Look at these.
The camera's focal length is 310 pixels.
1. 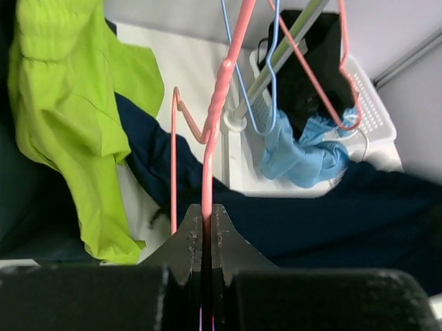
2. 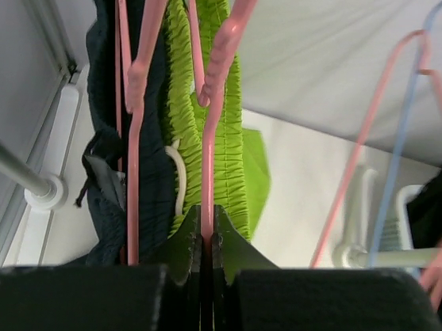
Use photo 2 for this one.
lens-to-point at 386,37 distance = 39.4 centimeters
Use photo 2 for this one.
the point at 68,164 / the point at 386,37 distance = 49.7 centimeters
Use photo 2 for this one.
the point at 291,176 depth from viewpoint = 59.2 centimeters
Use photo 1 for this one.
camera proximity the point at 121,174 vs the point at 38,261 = the point at 38,261
